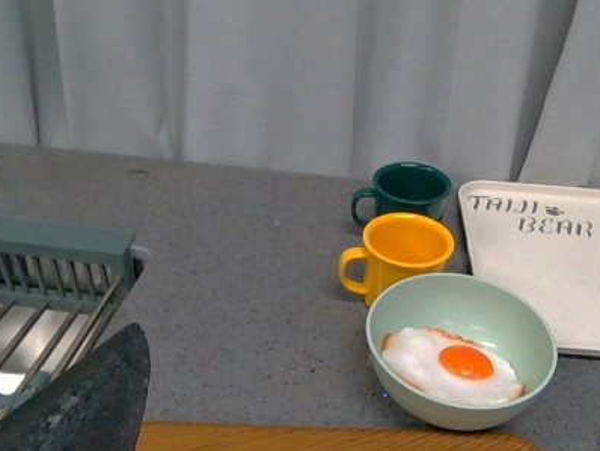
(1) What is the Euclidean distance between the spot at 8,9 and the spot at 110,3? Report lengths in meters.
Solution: Approx. 0.130 meters.
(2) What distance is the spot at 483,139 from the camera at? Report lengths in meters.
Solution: Approx. 0.664 meters.
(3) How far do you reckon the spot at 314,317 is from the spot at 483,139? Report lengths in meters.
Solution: Approx. 0.301 meters.
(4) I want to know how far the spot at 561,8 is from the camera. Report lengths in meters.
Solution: Approx. 0.591 meters.
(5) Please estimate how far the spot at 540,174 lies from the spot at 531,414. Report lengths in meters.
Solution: Approx. 0.336 meters.
